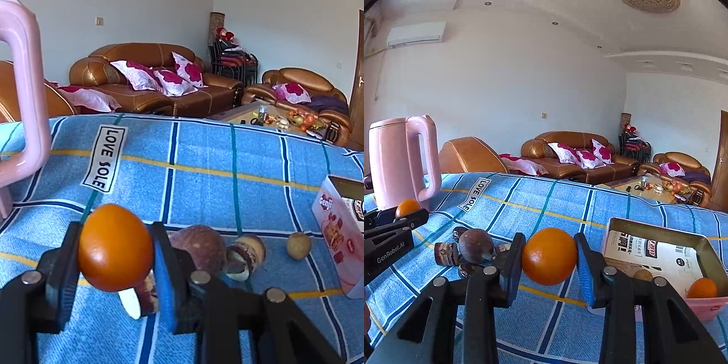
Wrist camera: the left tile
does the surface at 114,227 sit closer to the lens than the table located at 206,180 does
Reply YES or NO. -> YES
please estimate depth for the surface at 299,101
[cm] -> roughly 300.3 cm
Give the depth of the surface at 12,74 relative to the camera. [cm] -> roughly 81.4 cm
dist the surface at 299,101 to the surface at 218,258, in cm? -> roughly 341.0 cm
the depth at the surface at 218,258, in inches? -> roughly 6.9 in
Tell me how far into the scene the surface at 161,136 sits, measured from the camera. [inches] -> roughly 12.3 in
